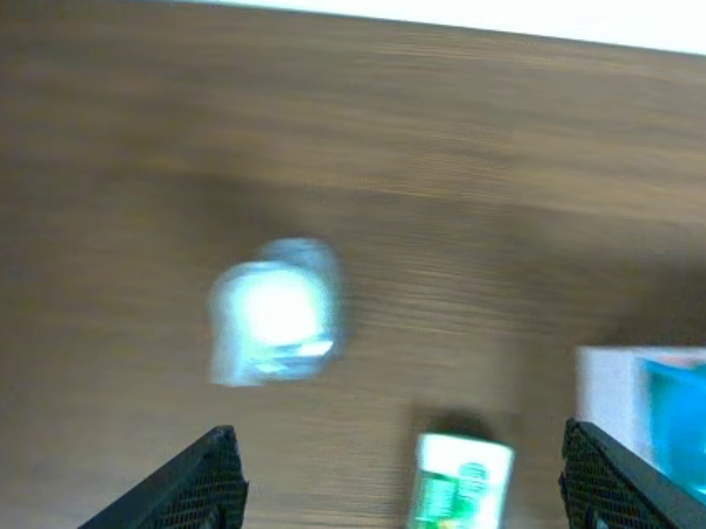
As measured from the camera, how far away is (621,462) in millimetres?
72

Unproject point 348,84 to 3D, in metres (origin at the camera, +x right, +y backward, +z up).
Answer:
(-0.002, -0.444, 0.148)

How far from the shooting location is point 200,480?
79 mm

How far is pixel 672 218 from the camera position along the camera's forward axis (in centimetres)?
40.5

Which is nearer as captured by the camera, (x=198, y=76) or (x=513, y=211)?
(x=513, y=211)

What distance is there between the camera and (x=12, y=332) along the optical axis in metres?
0.434

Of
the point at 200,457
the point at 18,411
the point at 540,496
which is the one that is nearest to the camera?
the point at 200,457

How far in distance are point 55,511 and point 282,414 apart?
0.580 ft

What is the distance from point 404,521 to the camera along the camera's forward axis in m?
0.388

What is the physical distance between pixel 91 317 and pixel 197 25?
253mm

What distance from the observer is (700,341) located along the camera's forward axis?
388mm

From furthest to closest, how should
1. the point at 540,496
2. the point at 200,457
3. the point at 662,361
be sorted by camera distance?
the point at 540,496
the point at 662,361
the point at 200,457

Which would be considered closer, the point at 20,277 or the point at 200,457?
the point at 200,457

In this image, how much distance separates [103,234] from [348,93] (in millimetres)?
225

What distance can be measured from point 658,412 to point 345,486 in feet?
0.731

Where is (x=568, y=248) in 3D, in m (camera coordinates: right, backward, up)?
(0.170, -0.408, 0.013)

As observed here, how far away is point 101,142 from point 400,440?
1.096ft

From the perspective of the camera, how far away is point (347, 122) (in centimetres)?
43.9

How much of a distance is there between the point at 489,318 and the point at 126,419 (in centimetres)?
28.2

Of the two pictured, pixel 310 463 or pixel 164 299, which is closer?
pixel 310 463

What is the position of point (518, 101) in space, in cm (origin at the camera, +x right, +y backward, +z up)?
(13.7, -42.9, 13.5)

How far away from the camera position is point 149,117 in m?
0.452

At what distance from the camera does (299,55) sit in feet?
1.480
